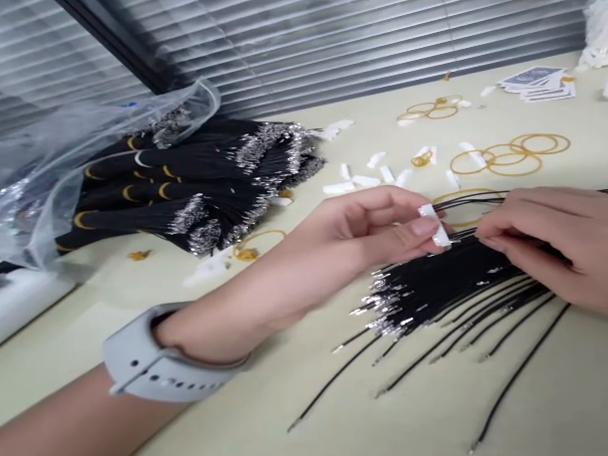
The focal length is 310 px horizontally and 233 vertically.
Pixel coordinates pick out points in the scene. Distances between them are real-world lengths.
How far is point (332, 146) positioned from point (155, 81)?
1.424 feet

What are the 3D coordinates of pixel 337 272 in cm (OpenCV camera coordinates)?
(1.6, 2.7, 15.2)

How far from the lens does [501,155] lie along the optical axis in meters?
0.24

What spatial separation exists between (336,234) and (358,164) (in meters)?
0.19

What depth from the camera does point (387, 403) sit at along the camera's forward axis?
15.6 centimetres

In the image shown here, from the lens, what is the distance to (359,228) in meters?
0.20

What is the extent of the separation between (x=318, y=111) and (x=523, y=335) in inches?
19.77

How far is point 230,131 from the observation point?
0.37 m

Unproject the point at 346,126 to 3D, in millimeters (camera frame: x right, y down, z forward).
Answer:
(56, -189, 429)

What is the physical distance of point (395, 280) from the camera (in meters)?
0.20

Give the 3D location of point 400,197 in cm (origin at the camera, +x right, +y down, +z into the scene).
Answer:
(5.6, -2.4, 17.8)

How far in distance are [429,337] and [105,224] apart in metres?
0.34

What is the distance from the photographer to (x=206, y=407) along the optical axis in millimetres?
207

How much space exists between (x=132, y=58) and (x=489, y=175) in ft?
2.18

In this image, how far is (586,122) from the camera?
8.60 inches

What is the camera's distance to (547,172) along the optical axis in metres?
0.20

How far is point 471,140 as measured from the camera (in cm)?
27.0
